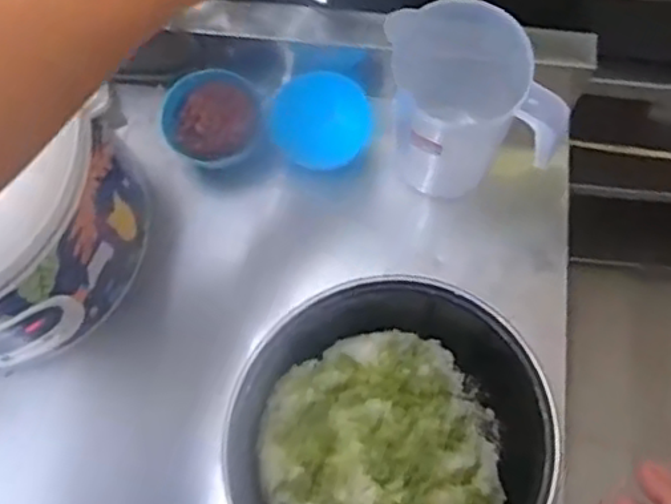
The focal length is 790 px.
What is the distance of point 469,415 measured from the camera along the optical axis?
66.9cm

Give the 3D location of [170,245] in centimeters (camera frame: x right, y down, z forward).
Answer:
(-15.5, -0.7, 76.4)

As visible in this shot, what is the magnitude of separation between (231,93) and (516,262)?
11.90 inches

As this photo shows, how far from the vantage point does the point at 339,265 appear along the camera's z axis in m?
0.783

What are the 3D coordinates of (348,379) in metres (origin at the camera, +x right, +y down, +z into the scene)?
(0.013, 0.106, 0.660)

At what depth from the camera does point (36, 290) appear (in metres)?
0.559

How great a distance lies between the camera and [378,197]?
0.798 metres

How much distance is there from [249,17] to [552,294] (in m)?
0.378

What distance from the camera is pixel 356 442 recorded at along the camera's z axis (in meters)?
0.658

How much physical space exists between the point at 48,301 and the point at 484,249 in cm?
38.3

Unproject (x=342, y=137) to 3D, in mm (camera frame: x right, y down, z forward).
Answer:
(8, -103, 706)

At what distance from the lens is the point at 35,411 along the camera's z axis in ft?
2.427

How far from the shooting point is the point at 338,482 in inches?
24.76

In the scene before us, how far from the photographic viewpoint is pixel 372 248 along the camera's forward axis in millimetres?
787

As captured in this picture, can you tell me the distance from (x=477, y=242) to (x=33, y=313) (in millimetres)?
392

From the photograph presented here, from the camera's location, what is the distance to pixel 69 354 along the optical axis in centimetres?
74.1
